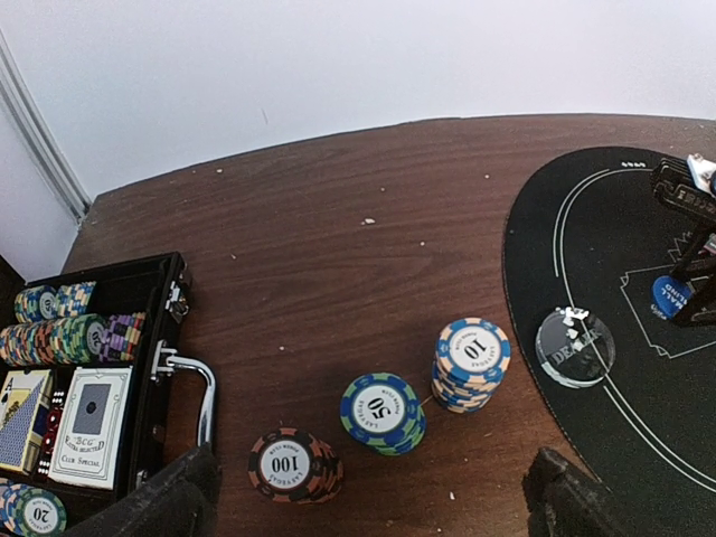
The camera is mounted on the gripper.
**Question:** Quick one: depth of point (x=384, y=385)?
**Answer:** ~7.7 in.

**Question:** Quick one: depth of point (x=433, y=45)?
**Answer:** ~15.3 in.

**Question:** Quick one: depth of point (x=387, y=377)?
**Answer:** ~7.8 in.

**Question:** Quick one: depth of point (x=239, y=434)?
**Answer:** ~8.8 in.

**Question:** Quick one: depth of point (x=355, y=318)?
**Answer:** ~10.9 in.

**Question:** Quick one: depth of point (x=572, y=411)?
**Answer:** ~8.3 in.

